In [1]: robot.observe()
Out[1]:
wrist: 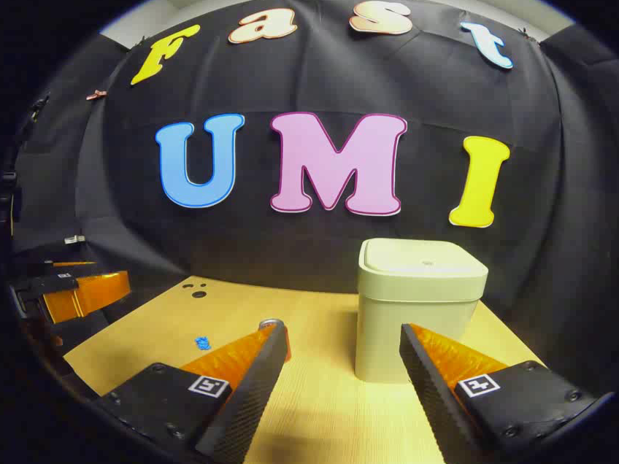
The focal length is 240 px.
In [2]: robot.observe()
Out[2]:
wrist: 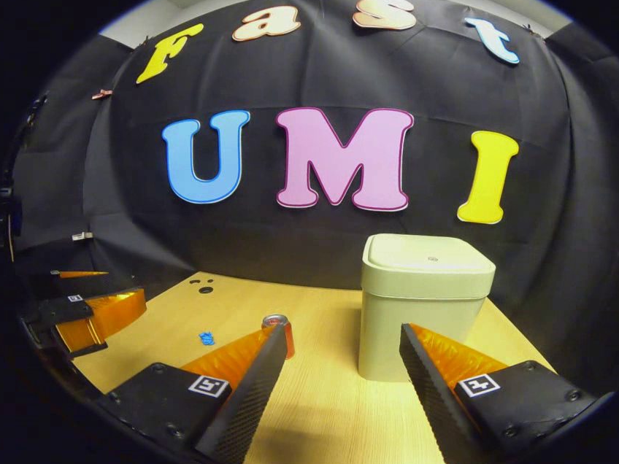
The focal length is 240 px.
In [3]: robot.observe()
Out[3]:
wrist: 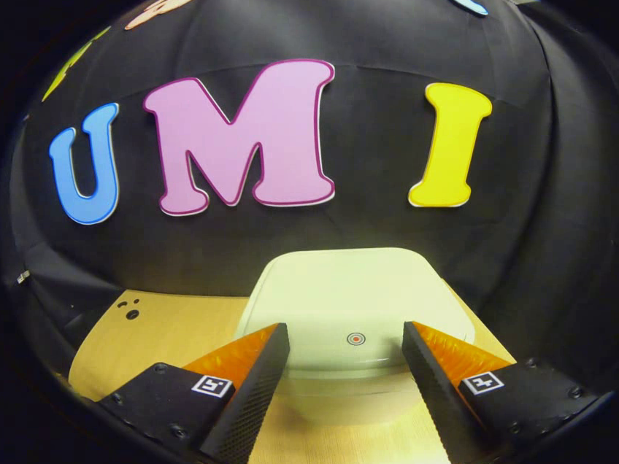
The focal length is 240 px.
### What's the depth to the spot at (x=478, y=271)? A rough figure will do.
Somewhere near 22 in.

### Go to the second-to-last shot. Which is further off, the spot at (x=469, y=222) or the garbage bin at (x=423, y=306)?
The spot at (x=469, y=222) is more distant.

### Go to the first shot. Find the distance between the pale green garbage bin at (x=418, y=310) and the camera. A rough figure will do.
Depth: 12 in.

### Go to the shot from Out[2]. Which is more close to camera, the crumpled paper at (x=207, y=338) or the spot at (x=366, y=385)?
The nearer one is the spot at (x=366, y=385).

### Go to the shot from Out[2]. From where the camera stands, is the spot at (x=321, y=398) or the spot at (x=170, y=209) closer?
The spot at (x=321, y=398), it seems.

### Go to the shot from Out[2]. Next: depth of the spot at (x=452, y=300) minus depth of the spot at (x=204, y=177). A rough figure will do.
Something like -15 in.

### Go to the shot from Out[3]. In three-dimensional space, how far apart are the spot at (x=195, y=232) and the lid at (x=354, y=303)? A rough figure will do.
Close to 16 in.

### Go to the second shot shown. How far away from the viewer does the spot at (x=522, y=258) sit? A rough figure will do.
The depth is 22 in.

